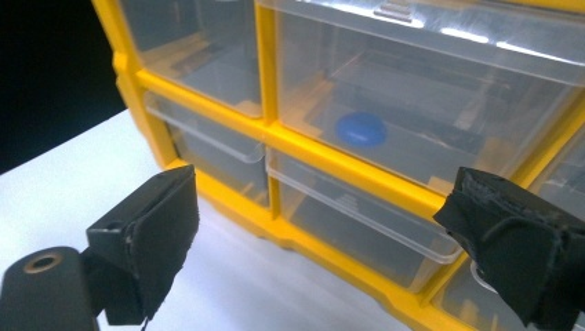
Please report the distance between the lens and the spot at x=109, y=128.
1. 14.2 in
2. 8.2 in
1
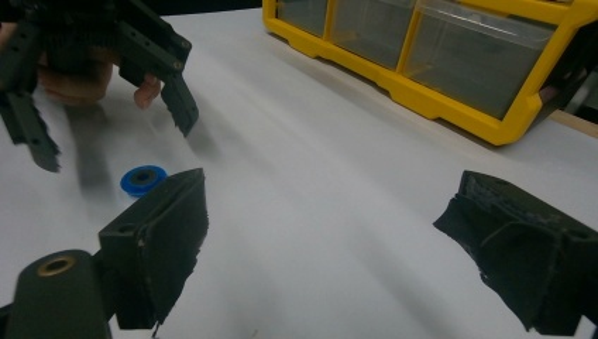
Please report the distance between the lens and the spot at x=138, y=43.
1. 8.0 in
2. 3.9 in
1
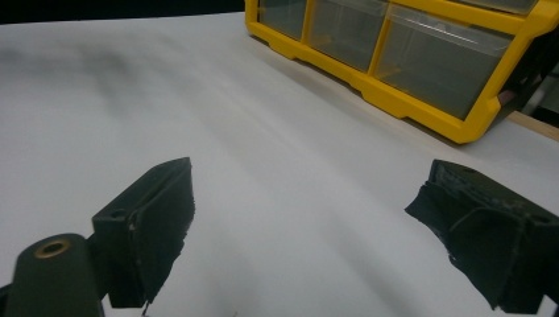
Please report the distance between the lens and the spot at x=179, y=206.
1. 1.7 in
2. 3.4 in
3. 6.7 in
2
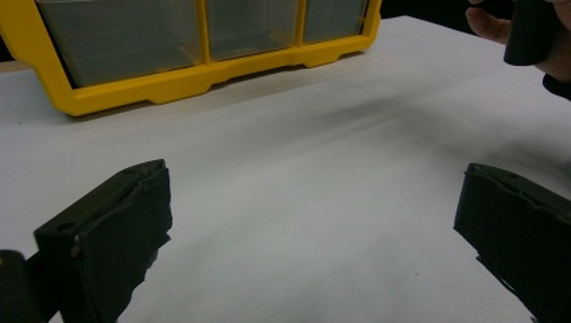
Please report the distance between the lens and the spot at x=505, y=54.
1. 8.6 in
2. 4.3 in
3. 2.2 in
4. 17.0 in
1
